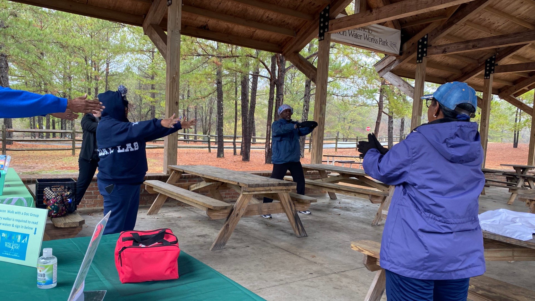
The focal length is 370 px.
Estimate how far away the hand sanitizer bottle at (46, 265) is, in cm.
149.7
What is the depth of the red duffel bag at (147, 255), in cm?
169.8
